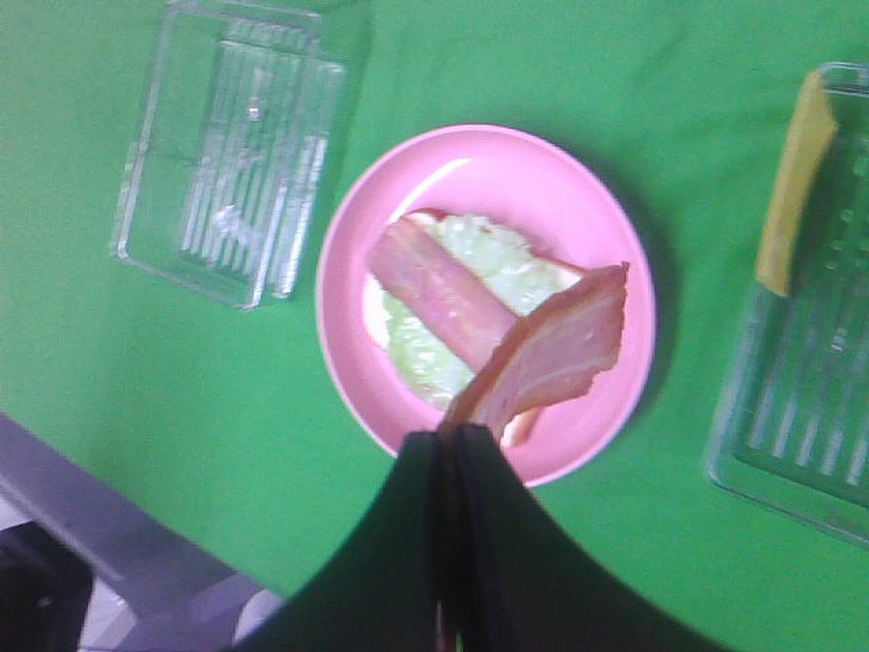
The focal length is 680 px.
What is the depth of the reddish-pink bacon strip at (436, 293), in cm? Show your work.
Real size ~ 4.2 cm
Edge pixels: (416, 316), (463, 265)
Size in the image = sqrt((463 - 416)**2 + (316 - 265)**2) = 69 px
Distance = focal length * real size / size in the image = 680 * 4.2 / 69 = 41.4 cm
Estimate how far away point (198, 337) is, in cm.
51.9
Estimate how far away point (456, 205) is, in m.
0.417
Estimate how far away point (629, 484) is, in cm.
37.4
